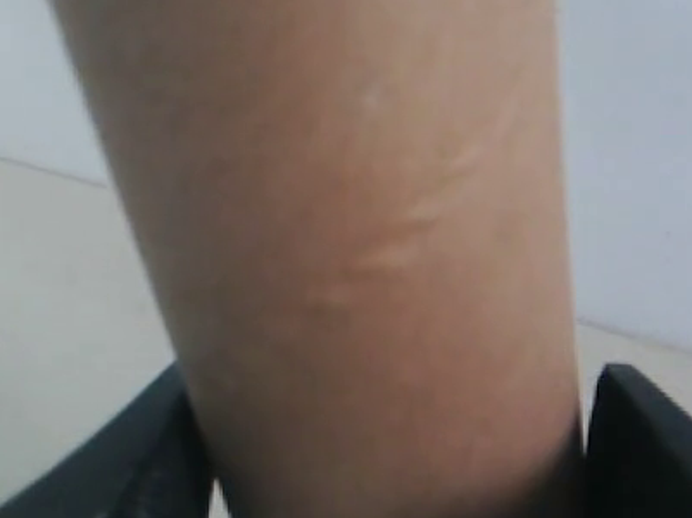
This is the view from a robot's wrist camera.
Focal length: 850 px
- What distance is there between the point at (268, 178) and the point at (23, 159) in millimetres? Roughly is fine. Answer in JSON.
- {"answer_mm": 754}
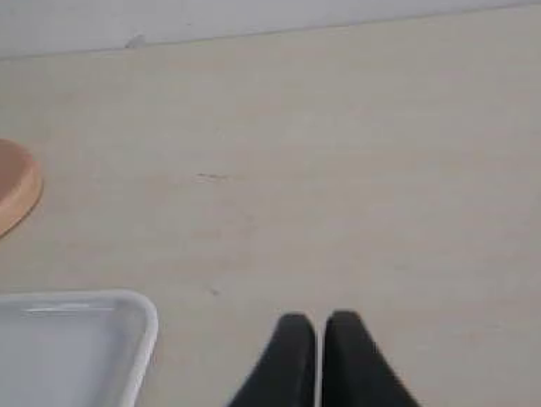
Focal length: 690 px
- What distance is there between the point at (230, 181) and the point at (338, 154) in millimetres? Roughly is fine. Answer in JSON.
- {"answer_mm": 78}
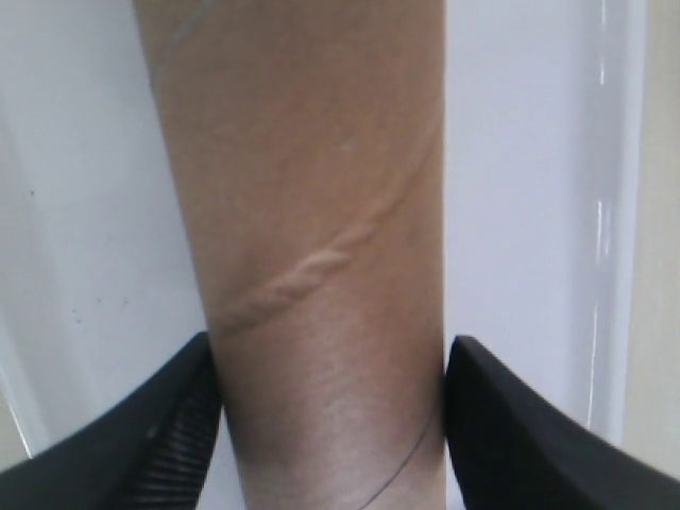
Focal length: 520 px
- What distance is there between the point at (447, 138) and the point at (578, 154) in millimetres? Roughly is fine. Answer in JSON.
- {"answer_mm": 50}
